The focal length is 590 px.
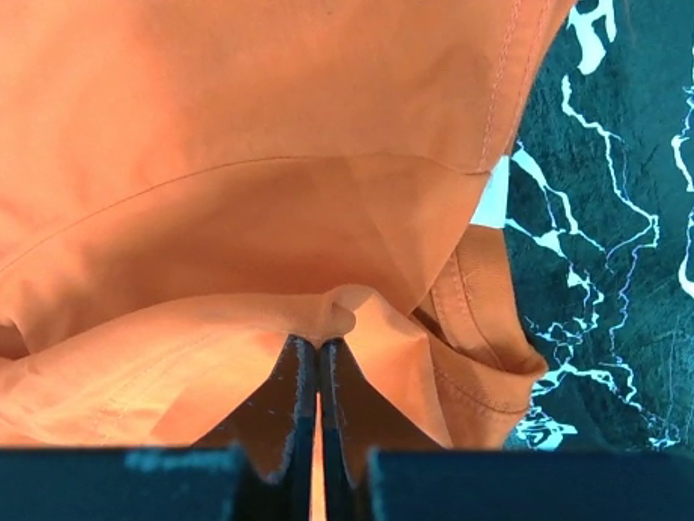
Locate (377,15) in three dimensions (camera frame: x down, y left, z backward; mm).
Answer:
(-75, -9, -181)

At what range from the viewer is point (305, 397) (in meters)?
0.10

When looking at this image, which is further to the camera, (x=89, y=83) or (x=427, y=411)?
(x=427, y=411)

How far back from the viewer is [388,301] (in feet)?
0.74

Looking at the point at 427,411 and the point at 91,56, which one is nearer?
the point at 91,56

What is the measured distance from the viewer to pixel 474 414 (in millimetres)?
242

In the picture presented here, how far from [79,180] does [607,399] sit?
233mm

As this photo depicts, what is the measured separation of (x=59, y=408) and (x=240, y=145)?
0.14 metres

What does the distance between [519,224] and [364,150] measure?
64 millimetres

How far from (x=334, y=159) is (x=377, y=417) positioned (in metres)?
0.13

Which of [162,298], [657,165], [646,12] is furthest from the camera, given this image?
[162,298]

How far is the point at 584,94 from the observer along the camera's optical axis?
19.3cm

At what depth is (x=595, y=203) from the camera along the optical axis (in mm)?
212

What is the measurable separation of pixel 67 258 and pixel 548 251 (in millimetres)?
186

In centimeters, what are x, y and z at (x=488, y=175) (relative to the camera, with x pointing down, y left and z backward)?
(-2.8, -4.7, -20.1)

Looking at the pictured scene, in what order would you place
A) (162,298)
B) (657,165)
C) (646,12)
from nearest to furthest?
(646,12) → (657,165) → (162,298)

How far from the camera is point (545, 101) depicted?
19.4 cm

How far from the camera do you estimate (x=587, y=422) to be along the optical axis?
266 millimetres

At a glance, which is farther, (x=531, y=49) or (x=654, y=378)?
(x=654, y=378)

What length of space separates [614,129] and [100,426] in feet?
0.77

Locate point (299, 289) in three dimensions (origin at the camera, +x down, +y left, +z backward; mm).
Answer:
(11, 19, -230)

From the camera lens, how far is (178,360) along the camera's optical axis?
219 millimetres

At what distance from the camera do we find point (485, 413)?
24.1 cm
